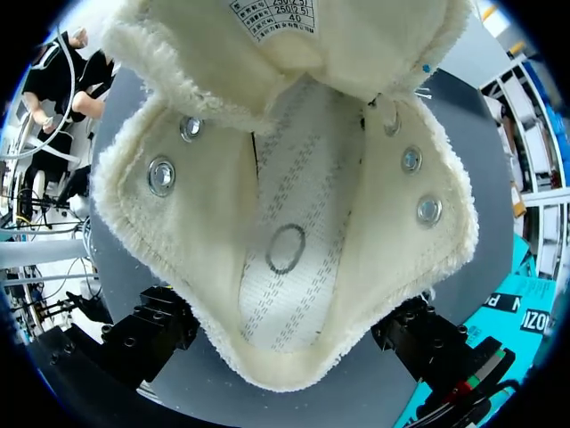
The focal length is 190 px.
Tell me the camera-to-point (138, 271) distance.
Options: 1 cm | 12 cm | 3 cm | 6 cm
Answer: 12 cm
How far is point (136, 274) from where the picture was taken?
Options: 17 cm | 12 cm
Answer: 12 cm
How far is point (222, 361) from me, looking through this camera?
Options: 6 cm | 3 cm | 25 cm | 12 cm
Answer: 12 cm
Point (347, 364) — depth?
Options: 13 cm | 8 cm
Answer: 13 cm
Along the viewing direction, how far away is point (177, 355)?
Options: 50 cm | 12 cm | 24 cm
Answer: 12 cm
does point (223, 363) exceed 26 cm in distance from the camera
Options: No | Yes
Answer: No
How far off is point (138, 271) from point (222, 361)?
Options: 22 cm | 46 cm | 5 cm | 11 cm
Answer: 11 cm
